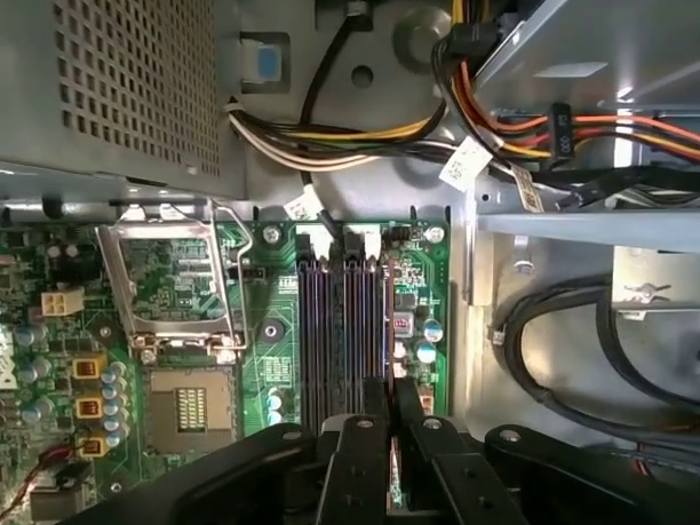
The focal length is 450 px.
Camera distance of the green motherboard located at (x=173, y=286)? 203 mm
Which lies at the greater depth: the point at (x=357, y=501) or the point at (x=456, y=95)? the point at (x=456, y=95)
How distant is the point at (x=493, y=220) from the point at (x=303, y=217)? 83 mm
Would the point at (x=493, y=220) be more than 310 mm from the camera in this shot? no
